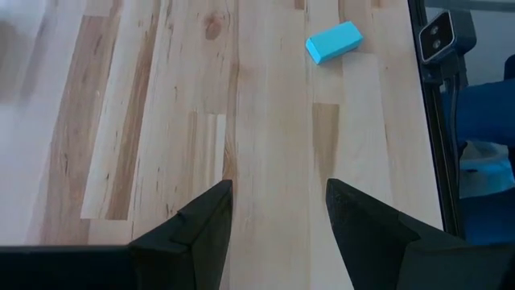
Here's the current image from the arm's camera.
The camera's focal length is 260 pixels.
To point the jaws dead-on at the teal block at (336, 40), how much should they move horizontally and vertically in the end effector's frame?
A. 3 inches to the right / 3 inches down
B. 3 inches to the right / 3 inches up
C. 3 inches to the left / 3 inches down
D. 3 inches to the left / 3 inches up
B
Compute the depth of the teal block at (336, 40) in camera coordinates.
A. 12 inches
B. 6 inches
A
